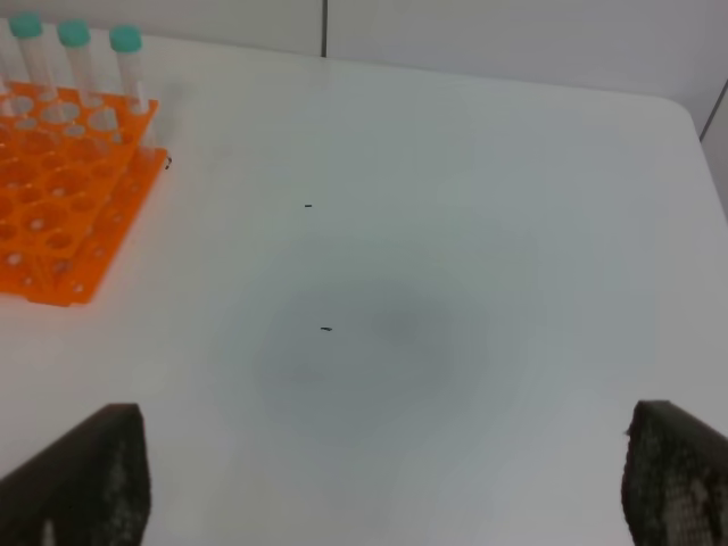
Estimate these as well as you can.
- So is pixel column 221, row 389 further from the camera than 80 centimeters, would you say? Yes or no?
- no
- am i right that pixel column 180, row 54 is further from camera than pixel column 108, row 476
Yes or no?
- yes
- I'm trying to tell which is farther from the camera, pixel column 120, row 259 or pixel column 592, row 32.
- pixel column 592, row 32
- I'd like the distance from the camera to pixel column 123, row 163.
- 50 centimeters
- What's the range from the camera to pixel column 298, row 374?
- 45 centimeters
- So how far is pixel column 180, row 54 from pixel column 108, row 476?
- 65 centimeters
